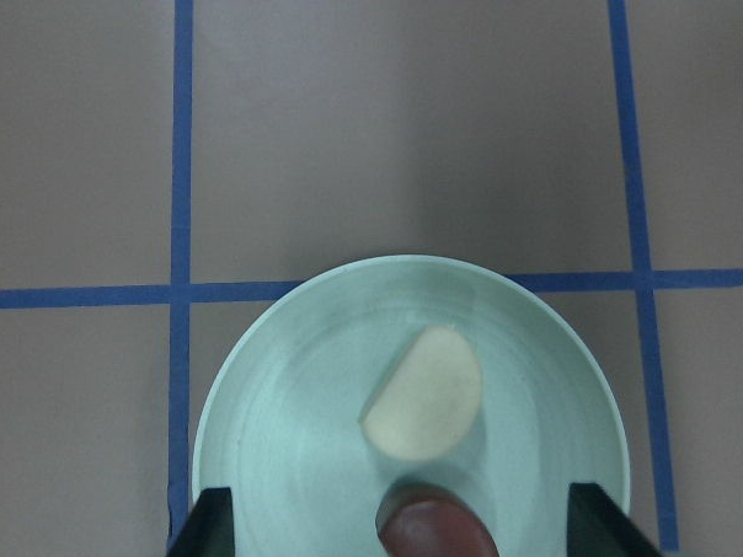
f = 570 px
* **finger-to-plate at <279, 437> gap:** 5.1 in
